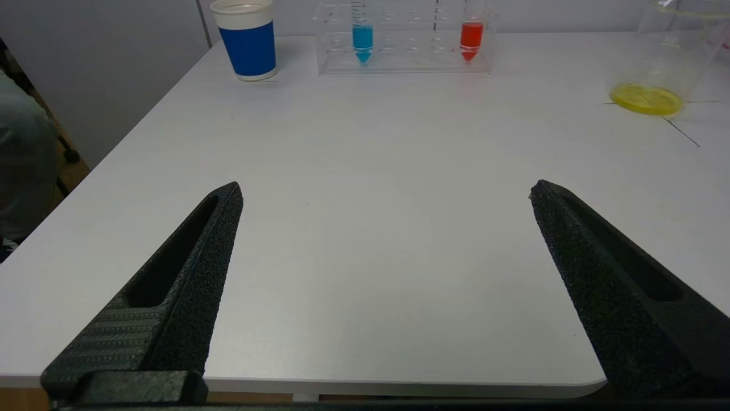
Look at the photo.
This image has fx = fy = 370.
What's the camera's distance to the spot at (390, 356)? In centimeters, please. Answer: 21.6 centimeters
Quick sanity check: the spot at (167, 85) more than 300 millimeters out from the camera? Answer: Yep
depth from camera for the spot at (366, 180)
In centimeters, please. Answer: 34.1 centimeters
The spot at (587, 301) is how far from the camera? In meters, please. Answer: 0.091 meters
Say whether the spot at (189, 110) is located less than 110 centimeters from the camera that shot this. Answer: Yep
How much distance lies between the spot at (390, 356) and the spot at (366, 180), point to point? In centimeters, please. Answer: 16.8 centimeters
